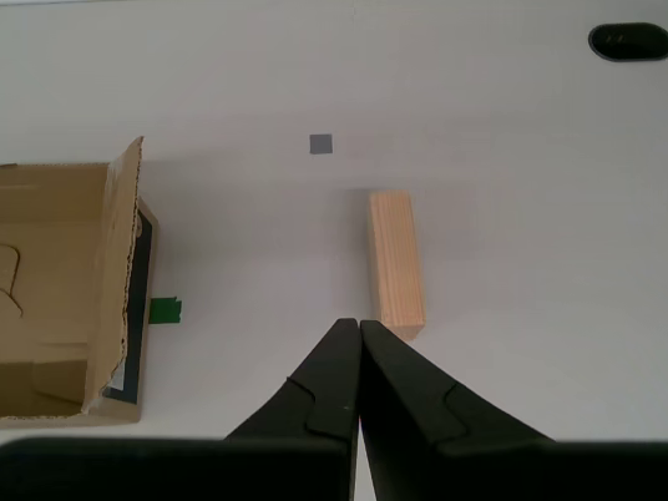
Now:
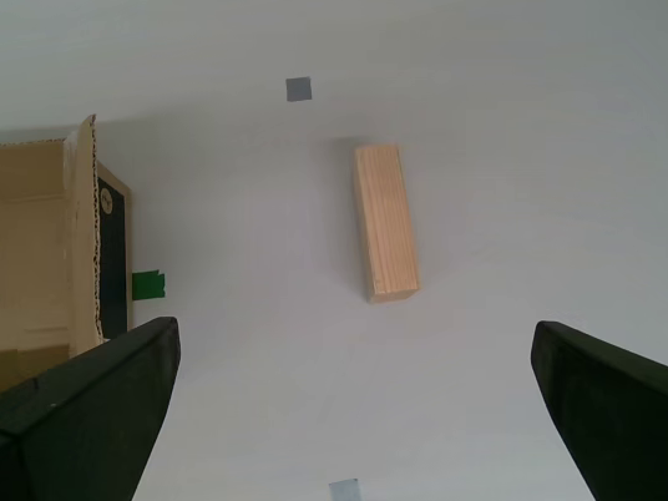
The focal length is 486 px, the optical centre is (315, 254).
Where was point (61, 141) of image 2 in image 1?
[106, 165]
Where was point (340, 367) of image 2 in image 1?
hidden
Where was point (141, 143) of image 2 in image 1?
[173, 181]
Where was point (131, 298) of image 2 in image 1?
[147, 321]
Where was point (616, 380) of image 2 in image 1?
on the gripper
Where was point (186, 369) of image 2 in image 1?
[194, 394]
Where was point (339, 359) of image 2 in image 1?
hidden
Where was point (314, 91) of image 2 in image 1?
[335, 146]
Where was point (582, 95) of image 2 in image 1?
[582, 162]
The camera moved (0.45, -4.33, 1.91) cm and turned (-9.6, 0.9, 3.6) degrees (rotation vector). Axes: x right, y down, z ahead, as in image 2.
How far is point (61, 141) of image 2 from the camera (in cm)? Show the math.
Same point in image 1: (106, 165)
Lens distortion: small
Corrected for the turn = (106, 165) rotated by (9.6, -0.9, -3.6) degrees = (79, 91)
Shift in y = 91 − 141 = -50 px
Pixels from centre = 91 − 254 = -163 px
Depth = (focal length × move down − pixels from centre × move ahead) / shift = (486 × (-4.33) − (-163) × 1.91) / (-50) = (-2104.38 − (-311.33)) / (-50) = -1793.05 / (-50) = 35.9 cm
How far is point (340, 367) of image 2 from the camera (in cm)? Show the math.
Same point in image 1: hidden, so can't triangulate
Depth by eye ≈ 42.4 cm
